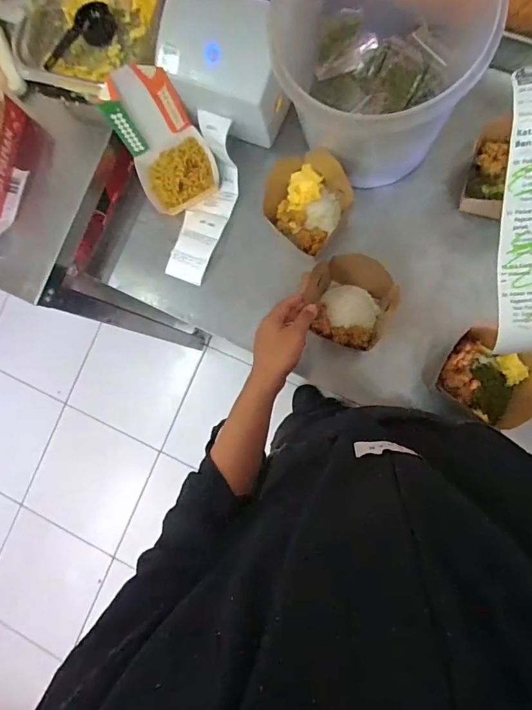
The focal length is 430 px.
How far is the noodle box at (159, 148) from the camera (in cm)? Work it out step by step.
Edge pixels: (122, 66), (196, 204)
Real size ≈ 24.1 cm
Size in pixels = √((196 − 122)² + (204 − 66)²) = 157 px
Distance from the camera = focal length × real size / size in pixels = 430 × 24.1 / 157 = 66.0 cm
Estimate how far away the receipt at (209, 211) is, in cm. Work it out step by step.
Edge pixels: (224, 117), (190, 284)
Real size ≈ 27.5 cm
Size in pixels = √((224 − 190)² + (284 − 117)²) = 170 px
Distance from the camera = focal length × real size / size in pixels = 430 × 27.5 / 170 = 69.6 cm
